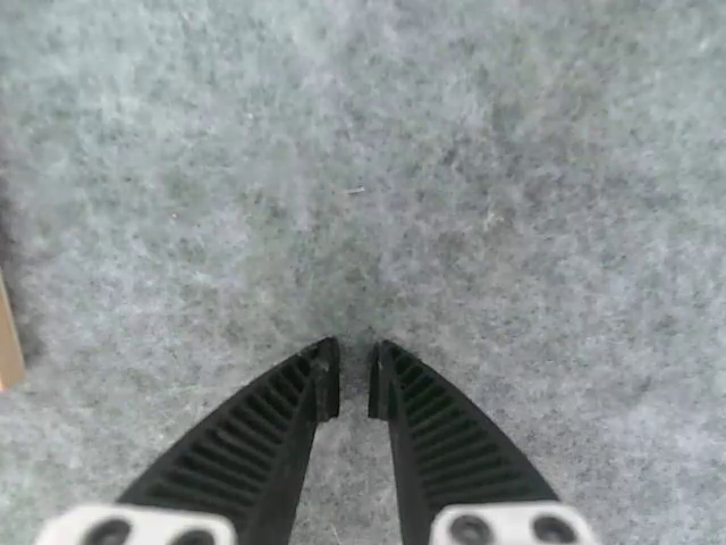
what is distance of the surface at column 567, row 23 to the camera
10.8 centimeters
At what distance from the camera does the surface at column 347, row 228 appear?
11.6 centimeters
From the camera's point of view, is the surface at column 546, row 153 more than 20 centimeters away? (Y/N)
N
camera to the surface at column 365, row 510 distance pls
13.2 centimeters
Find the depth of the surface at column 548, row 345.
12.5 centimeters
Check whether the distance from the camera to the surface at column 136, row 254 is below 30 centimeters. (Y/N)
Y
